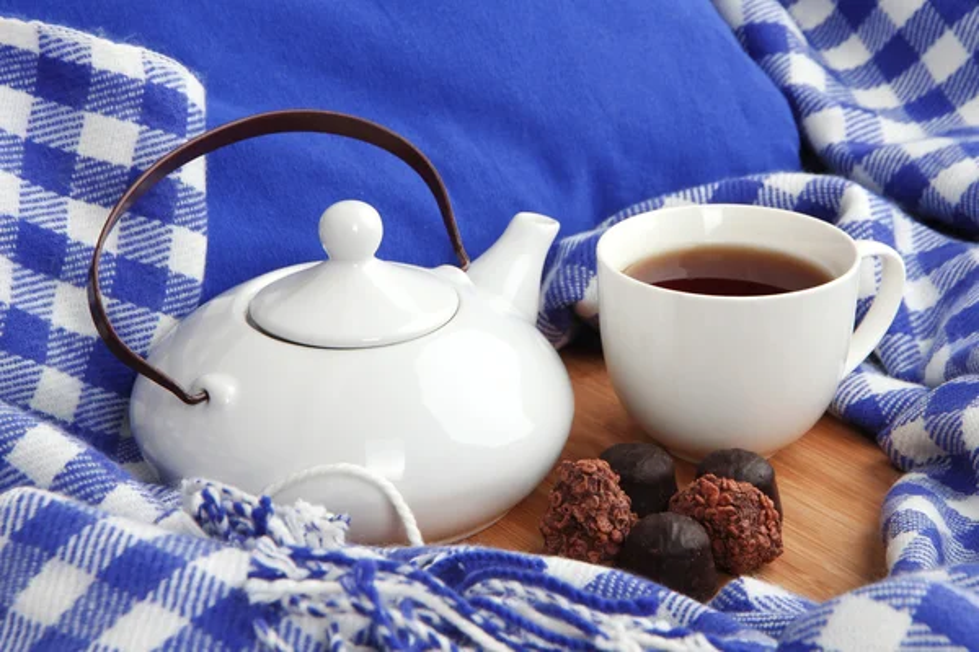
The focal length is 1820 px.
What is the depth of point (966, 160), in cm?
86.8
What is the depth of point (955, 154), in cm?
87.7
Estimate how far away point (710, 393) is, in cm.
67.6
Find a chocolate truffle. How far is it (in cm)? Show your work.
Position in the image: (733, 522)
Endpoints: (691, 484), (774, 558)
Size in pixels = √((774 - 691)² + (558 - 484)²) = 111 px
Actual size ≈ 3.8 cm
Distance = focal length · actual size / size in pixels = 1820 · 3.8 / 111 = 62.3 cm
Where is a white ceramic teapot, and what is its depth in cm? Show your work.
Position in the image: (359, 369)
Endpoints: (95, 320), (571, 405)
Size in pixels = √((571 - 95)² + (405 - 320)²) = 484 px
Actual size ≈ 17.0 cm
Distance = focal length · actual size / size in pixels = 1820 · 17.0 / 484 = 63.9 cm
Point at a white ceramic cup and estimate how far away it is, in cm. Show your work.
Position in the image: (735, 336)
Endpoints: (604, 352), (898, 303)
Size in pixels = √((898 - 604)² + (352 - 303)²) = 298 px
Actual size ≈ 11.1 cm
Distance = focal length · actual size / size in pixels = 1820 · 11.1 / 298 = 67.8 cm
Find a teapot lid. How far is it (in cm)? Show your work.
Position in the image: (353, 290)
Endpoints: (252, 299), (451, 286)
Size in pixels = √((451 - 252)² + (299 - 286)²) = 199 px
Actual size ≈ 7.1 cm
Distance = focal length · actual size / size in pixels = 1820 · 7.1 / 199 = 64.9 cm
